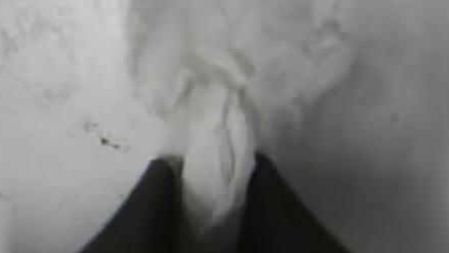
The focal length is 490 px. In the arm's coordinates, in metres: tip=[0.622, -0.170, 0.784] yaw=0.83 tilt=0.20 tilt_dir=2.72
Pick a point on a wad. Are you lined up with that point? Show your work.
Wad: at (234, 41)
Going straight down, the gripper lands at: (209, 199)
Error right in the picture ≈ 0.005 m
Error up in the picture ≈ 0.040 m
Picture right, in the arm's axes = (cos(yaw), sin(yaw)) = (cos(0.83), sin(0.83)) = (0.675, 0.738)
Picture up, in the arm's axes = (-sin(yaw), cos(yaw)) = (-0.738, 0.675)
Move = error right × picture right + error up × picture up = 0.005 × (0.675, 0.738) + 0.040 × (-0.738, 0.675) = (-0.026, 0.031) m
Goal = tip + move = (0.622, -0.170) + (-0.026, 0.031) = (0.596, -0.139) m
Length of the move = √((-0.026)² + 0.031²) = 0.040 m
Lined up (within 0.02 m)? 0.040 ≥ 0.02, so no
